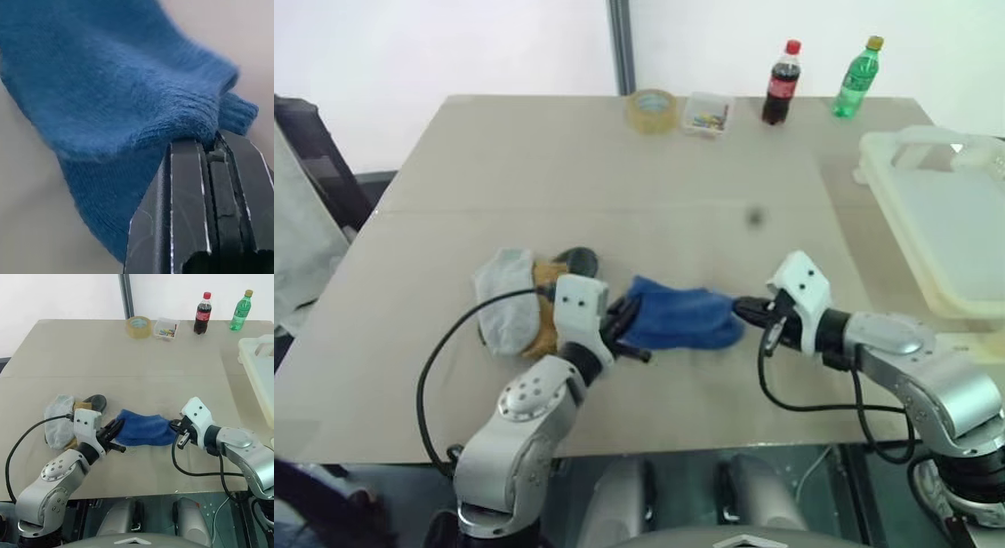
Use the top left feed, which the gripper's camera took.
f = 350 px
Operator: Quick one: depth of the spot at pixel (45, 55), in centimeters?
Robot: Close to 14.6 cm.
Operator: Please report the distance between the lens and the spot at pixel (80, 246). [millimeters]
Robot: The spot at pixel (80, 246) sits about 146 mm away.
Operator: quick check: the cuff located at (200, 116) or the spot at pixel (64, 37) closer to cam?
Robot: The cuff located at (200, 116), I think.
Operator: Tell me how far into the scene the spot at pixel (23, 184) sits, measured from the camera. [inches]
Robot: Looks like 6.5 in.
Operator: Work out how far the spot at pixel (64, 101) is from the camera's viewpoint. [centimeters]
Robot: The camera is 13.5 cm from the spot at pixel (64, 101).
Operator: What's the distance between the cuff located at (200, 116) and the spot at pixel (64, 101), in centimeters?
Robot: Looks like 6.2 cm.
